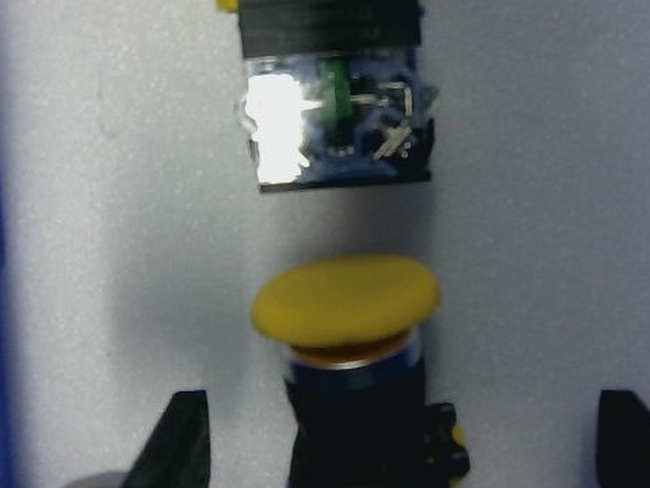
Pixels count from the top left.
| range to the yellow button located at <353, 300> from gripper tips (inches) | 2 |
